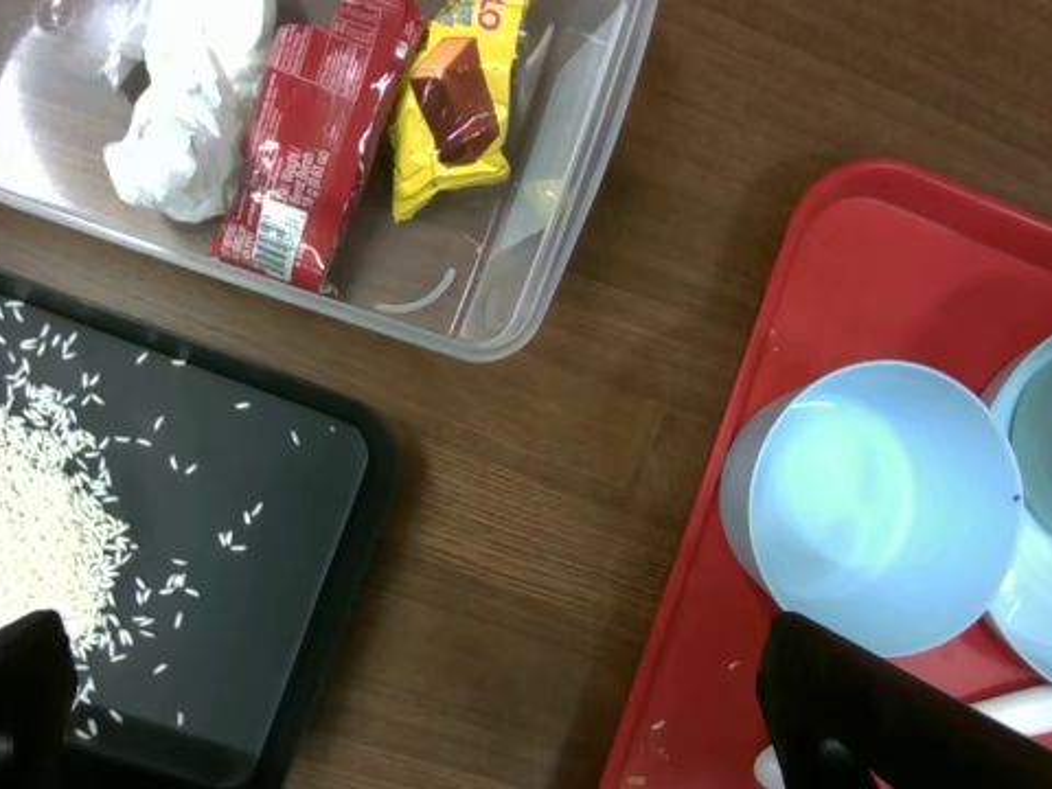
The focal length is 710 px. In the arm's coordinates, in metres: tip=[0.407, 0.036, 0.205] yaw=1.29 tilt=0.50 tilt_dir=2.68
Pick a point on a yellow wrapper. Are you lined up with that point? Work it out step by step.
Yellow wrapper: at (456, 90)
Where the gripper would land: (370, 493)
Offset right in the image ≈ 0.028 m
Offset up in the image ≈ 0.155 m
Image right, in the arm's axes = (cos(yaw), sin(yaw)) = (cos(1.29), sin(1.29)) = (0.277, 0.961)
Image up, in the arm's axes = (-sin(yaw), cos(yaw)) = (-0.961, 0.277)
Move = offset right × image right + offset up × image up = 0.028 × (0.277, 0.961) + 0.155 × (-0.961, 0.277) = (-0.141, 0.070) m
Target = tip + move = (0.407, 0.036) + (-0.141, 0.070) = (0.266, 0.106) m
Length of the move = √((-0.141)² + 0.070²) = 0.157 m
Lined up (within 0.02 m)? 0.157 ≥ 0.02, so no
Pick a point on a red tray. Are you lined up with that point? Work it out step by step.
Red tray: at (930, 277)
Where the gripper would land: (370, 493)
Offset right in the image ≈ 0.264 m
Offset up in the image ≈ 0.102 m
Image right, in the arm's axes = (cos(yaw), sin(yaw)) = (cos(1.29), sin(1.29)) = (0.277, 0.961)
Image up, in the arm's axes = (-sin(yaw), cos(yaw)) = (-0.961, 0.277)
Move = offset right × image right + offset up × image up = 0.264 × (0.277, 0.961) + 0.102 × (-0.961, 0.277) = (-0.025, 0.282) m
Target = tip + move = (0.407, 0.036) + (-0.025, 0.282) = (0.382, 0.318) m
Length of the move = √((-0.025)² + 0.282²) = 0.283 m
Lined up (within 0.02 m)? 0.283 ≥ 0.02, so no
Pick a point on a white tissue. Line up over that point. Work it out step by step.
White tissue: at (198, 40)
Where the gripper would land: (370, 493)
Offset right in the image ≈ -0.067 m
Offset up in the image ≈ 0.168 m
Image right, in the arm's axes = (cos(yaw), sin(yaw)) = (cos(1.29), sin(1.29)) = (0.277, 0.961)
Image up, in the arm's axes = (-sin(yaw), cos(yaw)) = (-0.961, 0.277)
Move = offset right × image right + offset up × image up = -0.067 × (0.277, 0.961) + 0.168 × (-0.961, 0.277) = (-0.180, -0.018) m
Target = tip + move = (0.407, 0.036) + (-0.180, -0.018) = (0.227, 0.018) m
Length of the move = √((-0.180)² + (-0.018)²) = 0.181 m
Already lined up (within 0.02 m)? 0.181 ≥ 0.02, so no
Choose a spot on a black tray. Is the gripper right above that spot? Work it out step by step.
Black tray: at (253, 647)
Where the gripper would land: (370, 493)
Offset right in the image ≈ -0.049 m
Offset up in the image ≈ -0.065 m
Image right, in the arm's axes = (cos(yaw), sin(yaw)) = (cos(1.29), sin(1.29)) = (0.277, 0.961)
Image up, in the arm's axes = (-sin(yaw), cos(yaw)) = (-0.961, 0.277)
Move = offset right × image right + offset up × image up = -0.049 × (0.277, 0.961) + (-0.065) × (-0.961, 0.277) = (0.049, -0.065) m
Target = tip + move = (0.407, 0.036) + (0.049, -0.065) = (0.456, -0.029) m
Length of the move = √(0.049² + (-0.065)²) = 0.081 m
Lined up (within 0.02 m)? 0.081 ≥ 0.02, so no
